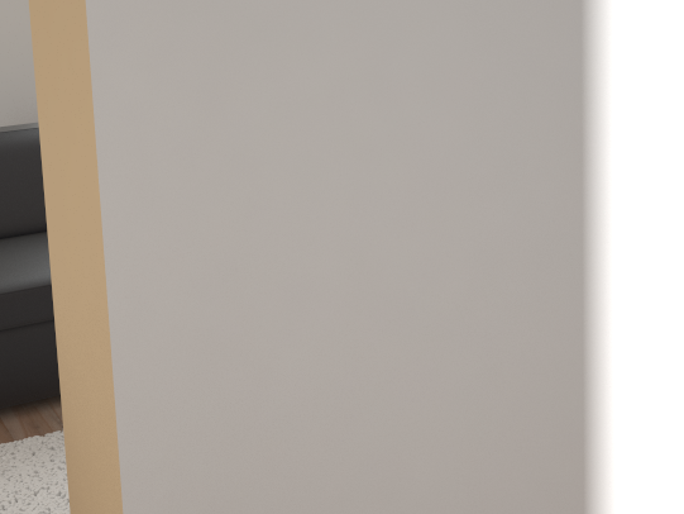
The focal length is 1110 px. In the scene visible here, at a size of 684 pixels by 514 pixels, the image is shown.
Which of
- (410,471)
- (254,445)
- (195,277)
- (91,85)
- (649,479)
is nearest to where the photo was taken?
(91,85)

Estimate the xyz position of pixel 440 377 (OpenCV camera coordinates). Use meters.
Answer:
(0.13, 0.16, 1.53)

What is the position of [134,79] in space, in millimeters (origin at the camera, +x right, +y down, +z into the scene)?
(-230, -196, 1211)

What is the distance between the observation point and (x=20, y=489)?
3258mm

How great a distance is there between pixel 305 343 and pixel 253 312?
87mm

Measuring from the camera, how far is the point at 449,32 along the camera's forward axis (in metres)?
1.40

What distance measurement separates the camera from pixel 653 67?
1.59 m

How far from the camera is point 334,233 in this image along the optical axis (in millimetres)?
1392

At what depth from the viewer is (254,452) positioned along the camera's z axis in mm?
1409

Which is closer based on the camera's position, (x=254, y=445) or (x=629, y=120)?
(x=254, y=445)

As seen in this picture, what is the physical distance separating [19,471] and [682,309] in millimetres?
2262

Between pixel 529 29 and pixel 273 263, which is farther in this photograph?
pixel 529 29

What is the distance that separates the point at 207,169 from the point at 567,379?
0.65m

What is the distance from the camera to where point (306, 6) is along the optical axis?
130 cm

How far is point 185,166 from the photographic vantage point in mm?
1268

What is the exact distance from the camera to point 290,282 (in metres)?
1.38

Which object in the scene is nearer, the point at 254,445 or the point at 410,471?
the point at 254,445

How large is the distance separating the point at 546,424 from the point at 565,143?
1.31ft

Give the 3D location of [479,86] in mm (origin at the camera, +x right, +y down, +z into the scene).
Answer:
(179, -221, 1448)

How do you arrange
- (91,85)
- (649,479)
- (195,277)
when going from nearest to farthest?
(91,85) → (195,277) → (649,479)

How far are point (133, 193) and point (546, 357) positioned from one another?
26.3 inches

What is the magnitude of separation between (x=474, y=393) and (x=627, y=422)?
0.96 feet

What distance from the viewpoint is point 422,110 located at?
1413mm
